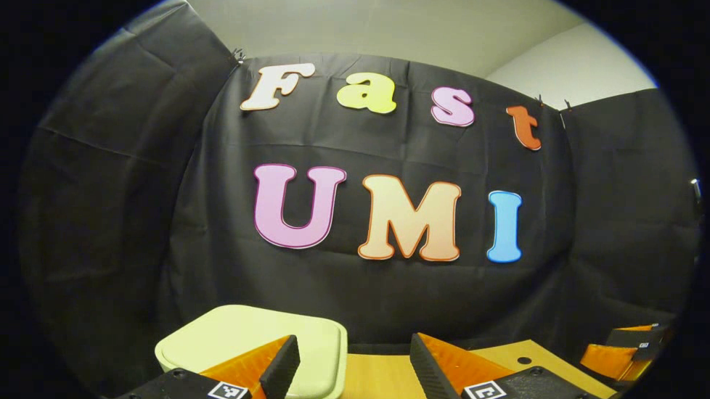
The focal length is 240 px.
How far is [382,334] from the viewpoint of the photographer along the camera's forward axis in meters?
0.63

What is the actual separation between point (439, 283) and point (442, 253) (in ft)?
0.36

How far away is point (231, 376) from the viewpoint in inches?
2.44

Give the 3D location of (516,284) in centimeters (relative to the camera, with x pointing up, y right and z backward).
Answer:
(-33.0, 59.3, -62.7)

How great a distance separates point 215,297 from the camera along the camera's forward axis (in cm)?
64.8

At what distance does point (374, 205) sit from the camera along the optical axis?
687 millimetres

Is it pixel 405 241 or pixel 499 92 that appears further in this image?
pixel 499 92

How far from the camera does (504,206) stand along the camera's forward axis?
67.9 cm

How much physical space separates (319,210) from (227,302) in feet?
1.67

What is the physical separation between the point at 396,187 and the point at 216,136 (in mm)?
699

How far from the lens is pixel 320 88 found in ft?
2.59

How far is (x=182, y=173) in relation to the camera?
26.28 inches

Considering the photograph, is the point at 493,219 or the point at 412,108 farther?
the point at 412,108

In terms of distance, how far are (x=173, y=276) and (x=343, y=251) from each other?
669 mm

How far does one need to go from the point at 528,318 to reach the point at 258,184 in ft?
3.88

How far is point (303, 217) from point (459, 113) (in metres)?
0.72

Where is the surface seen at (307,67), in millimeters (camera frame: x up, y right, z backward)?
(652, -200, -819)

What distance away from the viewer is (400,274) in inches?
25.56

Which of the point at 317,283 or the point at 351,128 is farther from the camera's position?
the point at 351,128

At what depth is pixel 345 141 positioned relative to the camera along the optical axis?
2.409ft

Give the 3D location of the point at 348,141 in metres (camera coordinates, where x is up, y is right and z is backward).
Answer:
(0.217, -0.023, -0.735)
